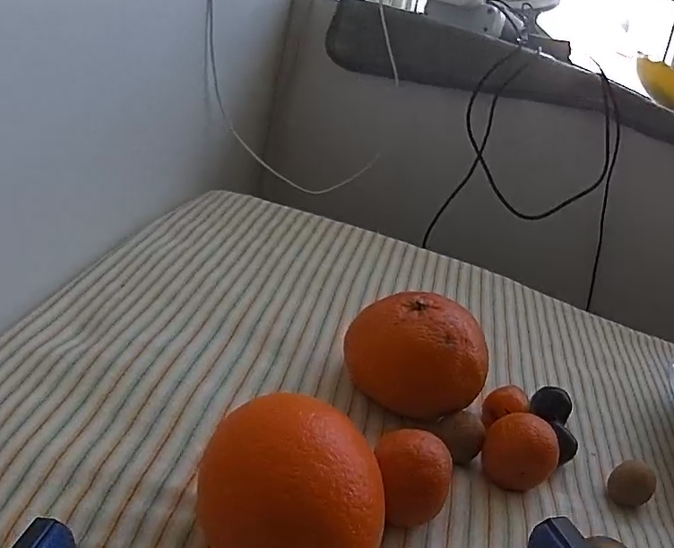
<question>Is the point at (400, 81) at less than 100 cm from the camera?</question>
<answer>Yes.</answer>
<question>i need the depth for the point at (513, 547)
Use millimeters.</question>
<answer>208 mm.</answer>
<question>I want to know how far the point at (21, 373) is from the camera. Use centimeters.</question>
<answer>23.5 cm.</answer>
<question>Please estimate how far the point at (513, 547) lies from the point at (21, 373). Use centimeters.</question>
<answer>24.4 cm.</answer>
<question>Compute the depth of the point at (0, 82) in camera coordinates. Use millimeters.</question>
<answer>212 mm.</answer>
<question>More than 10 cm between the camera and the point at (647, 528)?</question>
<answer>Yes.</answer>
